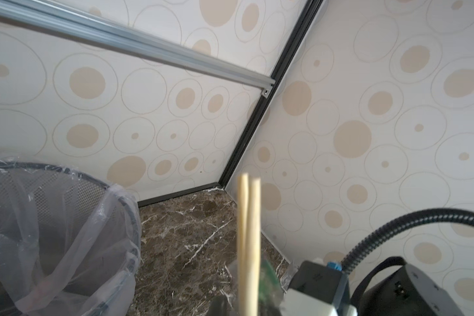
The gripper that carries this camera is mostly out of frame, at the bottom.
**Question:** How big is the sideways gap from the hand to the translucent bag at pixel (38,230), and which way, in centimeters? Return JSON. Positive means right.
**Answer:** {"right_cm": -30.9}

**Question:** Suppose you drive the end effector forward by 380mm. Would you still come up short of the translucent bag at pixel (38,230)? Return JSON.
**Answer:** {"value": false}

